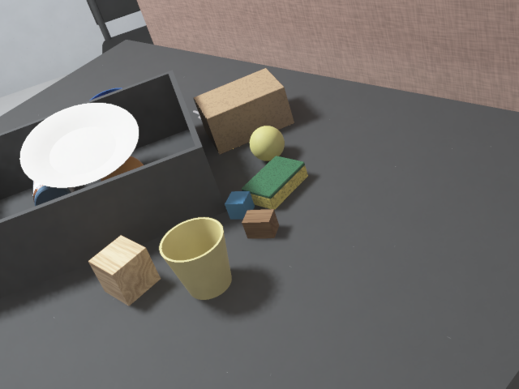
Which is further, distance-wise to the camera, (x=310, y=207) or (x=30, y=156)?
(x=30, y=156)

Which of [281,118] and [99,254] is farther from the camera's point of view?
[281,118]

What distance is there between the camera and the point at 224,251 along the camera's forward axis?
901 mm

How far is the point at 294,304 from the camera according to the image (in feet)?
2.867

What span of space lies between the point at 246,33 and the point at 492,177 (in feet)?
2.517

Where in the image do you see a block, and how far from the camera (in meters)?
(260, 224), 0.978 meters

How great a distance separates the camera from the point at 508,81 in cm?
115.0

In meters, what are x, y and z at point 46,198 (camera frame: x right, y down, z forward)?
(-0.348, 0.007, 1.152)

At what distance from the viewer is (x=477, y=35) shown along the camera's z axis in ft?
3.737

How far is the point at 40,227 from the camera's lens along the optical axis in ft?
3.303

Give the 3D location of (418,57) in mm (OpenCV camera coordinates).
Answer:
(283, -244, 1253)

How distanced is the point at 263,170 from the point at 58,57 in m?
3.183

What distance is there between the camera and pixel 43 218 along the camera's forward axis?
100.0 centimetres

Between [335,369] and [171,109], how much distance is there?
25.95 inches

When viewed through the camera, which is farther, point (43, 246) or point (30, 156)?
point (30, 156)

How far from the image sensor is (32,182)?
1287 millimetres

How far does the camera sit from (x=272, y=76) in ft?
4.030

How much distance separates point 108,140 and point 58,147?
0.273 ft
